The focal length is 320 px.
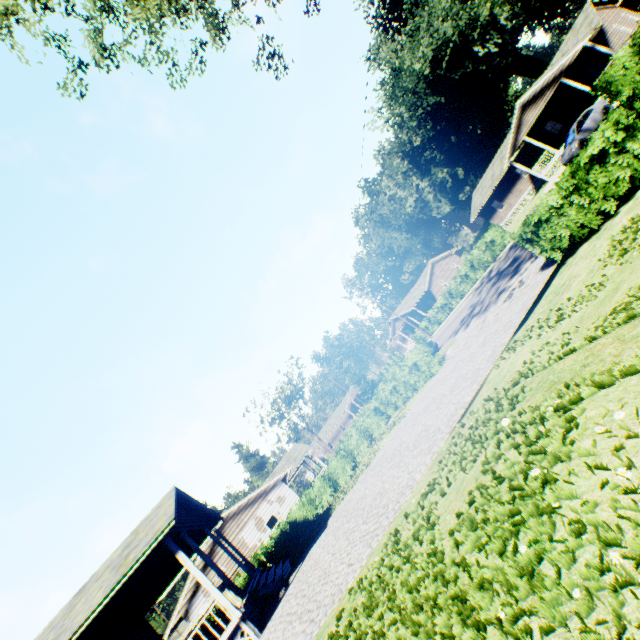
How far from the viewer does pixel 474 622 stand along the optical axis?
221 centimetres

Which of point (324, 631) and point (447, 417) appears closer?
point (324, 631)

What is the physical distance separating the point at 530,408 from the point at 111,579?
13592 mm

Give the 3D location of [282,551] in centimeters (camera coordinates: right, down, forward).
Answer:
(-254, 1566, 2164)

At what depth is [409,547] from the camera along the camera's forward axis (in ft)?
13.2

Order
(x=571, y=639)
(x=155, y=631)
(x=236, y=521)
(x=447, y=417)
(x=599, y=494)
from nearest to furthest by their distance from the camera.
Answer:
(x=571, y=639)
(x=599, y=494)
(x=447, y=417)
(x=155, y=631)
(x=236, y=521)

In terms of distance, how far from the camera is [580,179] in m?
9.24

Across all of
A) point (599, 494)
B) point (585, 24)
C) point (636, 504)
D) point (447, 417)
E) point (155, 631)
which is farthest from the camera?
point (585, 24)

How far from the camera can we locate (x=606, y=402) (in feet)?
8.98

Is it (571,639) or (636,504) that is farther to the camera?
(636,504)

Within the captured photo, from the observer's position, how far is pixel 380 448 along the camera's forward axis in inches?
687

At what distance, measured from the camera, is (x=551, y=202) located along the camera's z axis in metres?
9.96

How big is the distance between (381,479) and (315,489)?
1516 centimetres

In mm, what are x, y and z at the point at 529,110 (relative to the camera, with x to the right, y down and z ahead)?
(19671, -19671, 30047)

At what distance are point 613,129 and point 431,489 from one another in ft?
32.9

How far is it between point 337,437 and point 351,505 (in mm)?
65952

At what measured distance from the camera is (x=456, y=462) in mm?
4840

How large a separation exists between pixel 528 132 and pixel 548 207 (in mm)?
31924

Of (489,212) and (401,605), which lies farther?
(489,212)

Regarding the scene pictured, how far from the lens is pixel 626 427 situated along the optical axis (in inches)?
95.6

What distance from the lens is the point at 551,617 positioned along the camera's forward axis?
1789 millimetres

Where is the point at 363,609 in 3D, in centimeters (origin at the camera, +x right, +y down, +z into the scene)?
(52, 347, 384)

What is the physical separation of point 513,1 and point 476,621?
194ft
